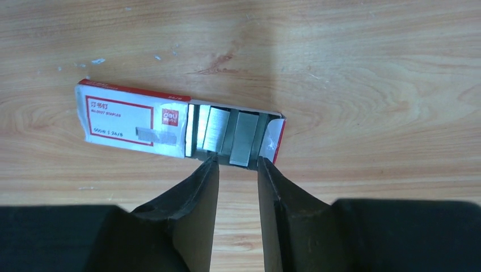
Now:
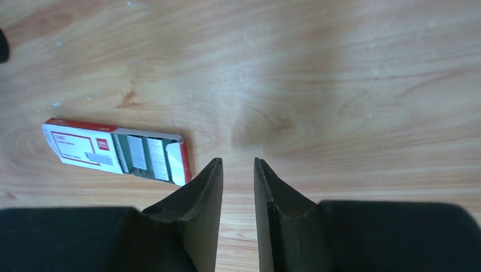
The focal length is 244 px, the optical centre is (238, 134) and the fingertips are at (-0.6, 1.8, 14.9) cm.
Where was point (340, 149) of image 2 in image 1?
[445, 134]
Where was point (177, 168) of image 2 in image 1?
[268, 150]
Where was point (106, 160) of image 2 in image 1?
[168, 138]
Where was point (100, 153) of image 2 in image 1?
[160, 129]
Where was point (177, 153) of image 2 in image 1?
[276, 132]
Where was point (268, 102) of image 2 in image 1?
[392, 81]
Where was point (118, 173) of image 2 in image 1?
[176, 156]
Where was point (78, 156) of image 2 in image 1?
[120, 133]
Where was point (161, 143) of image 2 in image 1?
[258, 119]
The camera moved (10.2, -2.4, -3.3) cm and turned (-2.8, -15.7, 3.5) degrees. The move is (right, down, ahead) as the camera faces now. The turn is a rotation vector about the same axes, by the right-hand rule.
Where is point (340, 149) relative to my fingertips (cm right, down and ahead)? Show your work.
Match in image 1: (445, 134)
Lens distortion: small
Corrected for the turn = (445, 134) rotated by (2.8, 15.7, -3.5) degrees = (600, 100)
Shift in x = 600 - 340 = 260 px
Pixels from centre = 600 - 238 = 362 px
Depth = (focal length × move right - pixels from centre × move ahead) / shift = (244 × 10.2 - 362 × (-3.3)) / 260 = (2488.8 - (-1194.6)) / 260 = 3683.4 / 260 = 14.2 cm
Right of the camera = (x - centre x) × depth / focal length = (340 - 238) × 14.2 / 244 = 5.9 cm
Down from the camera = (y - centre y) × depth / focal length = (149 - 134) × 14.2 / 244 = 0.9 cm
Offset = (right, down, depth) - fingertips = (5.9, 0.9, 14.2) - (-0.6, 1.8, 14.9) = (6.5, -0.9, -0.7) cm
Between the fingers? no
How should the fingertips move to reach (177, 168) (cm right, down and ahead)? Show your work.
Match in image 1: (268, 150)
Lens distortion: small
Corrected for the turn = (268, 150) rotated by (2.8, 15.7, -3.5) degrees = (341, 135)
Shift in x = 341 - 177 = 164 px
Pixels from centre = 341 - 238 = 103 px
Depth = (focal length × move right - pixels from centre × move ahead) / shift = (244 × 10.2 - 103 × (-3.3)) / 164 = (2488.8 - (-339.9)) / 164 = 2828.7 / 164 = 17.2 cm
Right of the camera = (x - centre x) × depth / focal length = (177 - 238) × 17.2 / 244 = -4.3 cm
Down from the camera = (y - centre y) × depth / focal length = (168 - 134) × 17.2 / 244 = 2.4 cm
Offset = (right, down, depth) - fingertips = (-4.3, 2.4, 17.2) - (-0.6, 1.8, 14.9) = (-3.7, 0.6, 2.3) cm
Between the fingers? no
